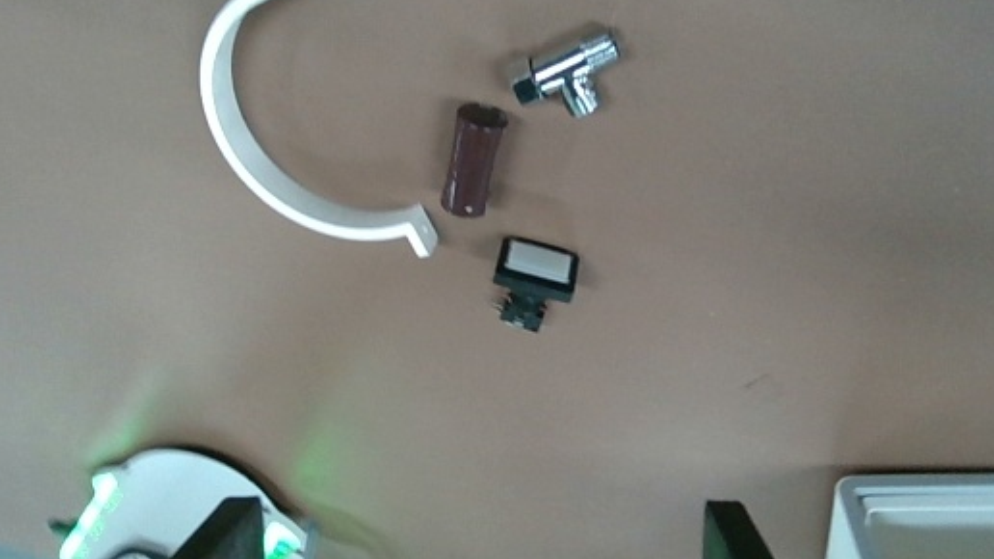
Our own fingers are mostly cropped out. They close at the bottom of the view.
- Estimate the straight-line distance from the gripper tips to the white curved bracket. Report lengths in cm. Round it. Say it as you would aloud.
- Thirty-four centimetres.
